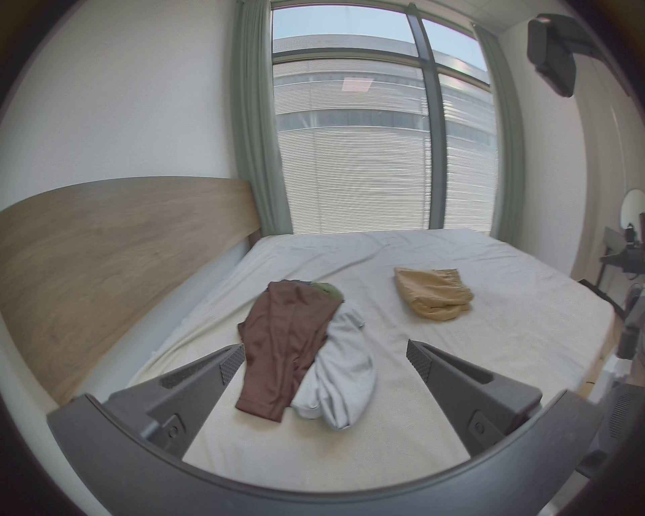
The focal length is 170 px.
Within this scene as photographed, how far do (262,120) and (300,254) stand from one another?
1.042m

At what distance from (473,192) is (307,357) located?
6.538 ft

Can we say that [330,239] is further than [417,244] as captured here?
Yes

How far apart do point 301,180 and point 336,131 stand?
0.510m

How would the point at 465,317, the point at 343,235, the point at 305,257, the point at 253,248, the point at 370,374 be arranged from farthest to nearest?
the point at 343,235 → the point at 253,248 → the point at 305,257 → the point at 465,317 → the point at 370,374

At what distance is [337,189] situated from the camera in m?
1.414

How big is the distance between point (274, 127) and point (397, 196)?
45.62 inches

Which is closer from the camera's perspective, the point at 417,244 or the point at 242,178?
the point at 417,244

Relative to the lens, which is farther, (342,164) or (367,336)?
(342,164)

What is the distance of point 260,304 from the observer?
0.471 meters

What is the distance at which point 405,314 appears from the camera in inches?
18.79

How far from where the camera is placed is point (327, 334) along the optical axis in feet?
1.304

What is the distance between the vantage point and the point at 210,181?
75.7cm

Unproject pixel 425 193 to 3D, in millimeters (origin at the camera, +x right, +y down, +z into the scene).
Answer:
(961, -610, 1418)

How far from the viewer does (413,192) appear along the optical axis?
141.7 cm

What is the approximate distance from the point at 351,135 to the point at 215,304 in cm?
152.3

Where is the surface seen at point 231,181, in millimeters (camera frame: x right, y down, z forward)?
(-574, -483, 962)

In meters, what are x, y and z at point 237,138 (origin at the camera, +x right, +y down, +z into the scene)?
(-0.659, -0.929, 1.099)

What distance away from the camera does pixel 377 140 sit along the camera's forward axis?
127.1cm

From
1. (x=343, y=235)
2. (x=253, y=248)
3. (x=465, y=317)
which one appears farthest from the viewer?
(x=343, y=235)

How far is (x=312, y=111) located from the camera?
118.4cm

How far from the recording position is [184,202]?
1.876ft

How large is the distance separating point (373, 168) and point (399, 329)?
1354 mm
